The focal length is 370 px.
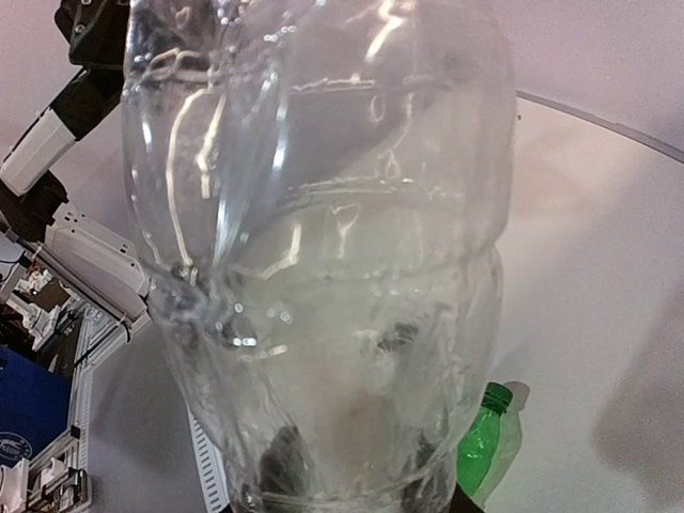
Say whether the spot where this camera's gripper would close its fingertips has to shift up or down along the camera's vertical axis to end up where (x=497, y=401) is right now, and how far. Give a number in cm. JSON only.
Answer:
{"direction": "down", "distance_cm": 8.0}

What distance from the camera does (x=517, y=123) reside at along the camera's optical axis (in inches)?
22.93

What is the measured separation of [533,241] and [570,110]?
32.1 centimetres

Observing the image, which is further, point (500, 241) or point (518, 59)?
point (518, 59)

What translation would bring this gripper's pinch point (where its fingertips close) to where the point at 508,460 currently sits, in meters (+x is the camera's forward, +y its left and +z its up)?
(0.191, -0.155, -0.142)

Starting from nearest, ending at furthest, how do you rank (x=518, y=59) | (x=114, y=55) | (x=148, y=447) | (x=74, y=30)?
1. (x=74, y=30)
2. (x=114, y=55)
3. (x=148, y=447)
4. (x=518, y=59)

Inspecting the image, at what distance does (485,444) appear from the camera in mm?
272

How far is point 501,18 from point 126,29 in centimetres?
65.1

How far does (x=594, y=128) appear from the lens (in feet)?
1.585

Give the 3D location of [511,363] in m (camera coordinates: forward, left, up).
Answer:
(0.346, -0.177, -0.114)

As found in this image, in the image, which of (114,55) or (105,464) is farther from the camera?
(105,464)

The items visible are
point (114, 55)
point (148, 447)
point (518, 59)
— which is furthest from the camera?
point (518, 59)

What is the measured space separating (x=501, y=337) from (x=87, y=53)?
457mm

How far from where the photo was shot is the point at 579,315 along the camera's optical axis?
336 mm

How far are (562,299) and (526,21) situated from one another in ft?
1.649

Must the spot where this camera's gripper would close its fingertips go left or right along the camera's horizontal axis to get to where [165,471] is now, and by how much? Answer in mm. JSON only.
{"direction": "left", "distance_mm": 281}

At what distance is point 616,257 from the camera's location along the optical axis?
349 mm

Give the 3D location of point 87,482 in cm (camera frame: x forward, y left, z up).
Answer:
(48.5, 49.4, -43.8)

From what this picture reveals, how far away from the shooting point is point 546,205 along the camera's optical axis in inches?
17.53

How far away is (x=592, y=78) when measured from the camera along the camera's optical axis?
46.6cm

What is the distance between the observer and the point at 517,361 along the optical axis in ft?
1.127

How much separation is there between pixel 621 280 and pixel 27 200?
0.783 meters

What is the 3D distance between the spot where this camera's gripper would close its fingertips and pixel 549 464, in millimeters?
289

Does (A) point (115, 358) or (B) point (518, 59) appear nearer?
(B) point (518, 59)

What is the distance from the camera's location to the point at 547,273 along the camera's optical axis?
387mm

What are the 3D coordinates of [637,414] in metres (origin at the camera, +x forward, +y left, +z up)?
(0.242, -0.276, -0.149)

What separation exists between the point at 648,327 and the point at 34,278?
1542 mm
